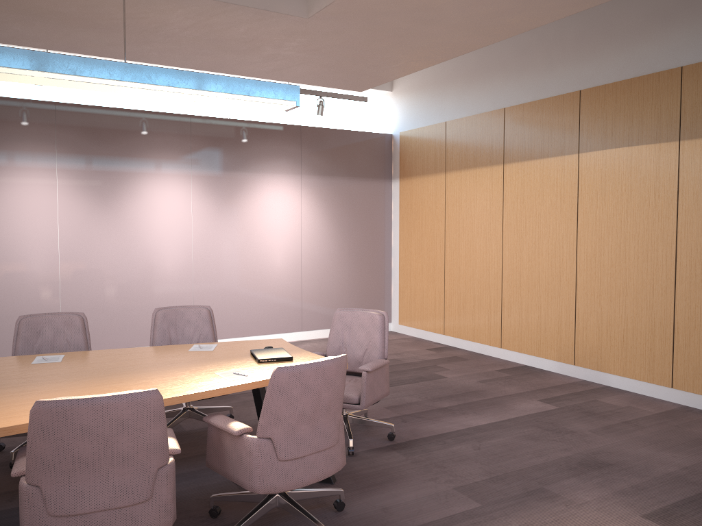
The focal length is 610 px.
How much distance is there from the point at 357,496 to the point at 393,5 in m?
3.17

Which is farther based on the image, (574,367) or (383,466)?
(574,367)

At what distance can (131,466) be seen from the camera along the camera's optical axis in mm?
2455

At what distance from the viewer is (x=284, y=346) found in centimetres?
437

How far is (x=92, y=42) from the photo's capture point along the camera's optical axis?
4.91m

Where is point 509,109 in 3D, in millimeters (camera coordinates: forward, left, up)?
(7219, -1876, 1828)

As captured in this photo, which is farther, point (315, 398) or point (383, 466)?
point (383, 466)

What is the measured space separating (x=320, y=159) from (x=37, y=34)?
4.48 metres

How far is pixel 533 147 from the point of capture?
692cm

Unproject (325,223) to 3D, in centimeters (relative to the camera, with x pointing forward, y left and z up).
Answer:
(879, 36, 57)

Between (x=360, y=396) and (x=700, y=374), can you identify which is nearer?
(x=360, y=396)

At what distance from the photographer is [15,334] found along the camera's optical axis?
4477mm

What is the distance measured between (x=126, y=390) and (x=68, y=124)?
4908 mm

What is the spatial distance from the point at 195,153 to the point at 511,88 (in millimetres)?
3979

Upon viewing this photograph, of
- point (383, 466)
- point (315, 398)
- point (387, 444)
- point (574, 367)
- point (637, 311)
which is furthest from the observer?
point (574, 367)

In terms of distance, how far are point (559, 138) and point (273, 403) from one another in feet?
16.3

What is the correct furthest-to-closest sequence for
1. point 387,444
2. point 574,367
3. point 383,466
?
1. point 574,367
2. point 387,444
3. point 383,466

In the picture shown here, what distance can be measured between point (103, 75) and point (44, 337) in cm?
217

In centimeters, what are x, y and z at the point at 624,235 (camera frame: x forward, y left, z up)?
(596, -268, 27)

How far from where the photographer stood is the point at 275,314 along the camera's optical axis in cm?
846

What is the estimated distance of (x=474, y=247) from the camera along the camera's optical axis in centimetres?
780

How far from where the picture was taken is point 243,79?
12.4 ft

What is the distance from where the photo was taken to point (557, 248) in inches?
262
